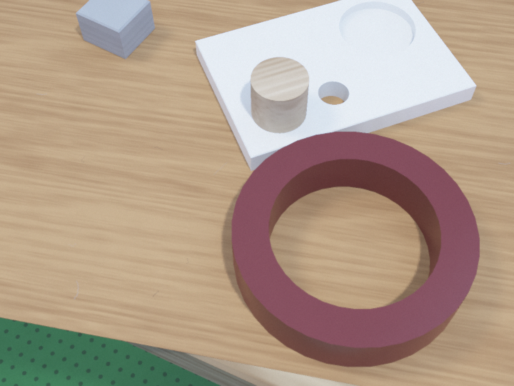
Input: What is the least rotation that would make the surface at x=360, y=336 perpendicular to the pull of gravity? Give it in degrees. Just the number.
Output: 0
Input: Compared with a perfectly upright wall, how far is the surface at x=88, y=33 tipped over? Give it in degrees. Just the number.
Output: 0
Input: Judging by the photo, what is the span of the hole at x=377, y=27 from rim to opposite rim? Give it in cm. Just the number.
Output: 4
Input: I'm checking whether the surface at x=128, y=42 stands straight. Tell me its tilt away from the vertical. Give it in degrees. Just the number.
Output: 0
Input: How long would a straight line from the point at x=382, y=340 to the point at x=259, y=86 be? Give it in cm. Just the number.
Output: 13
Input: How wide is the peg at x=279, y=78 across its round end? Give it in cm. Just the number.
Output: 3
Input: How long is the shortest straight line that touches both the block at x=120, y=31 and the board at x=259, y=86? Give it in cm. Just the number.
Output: 3
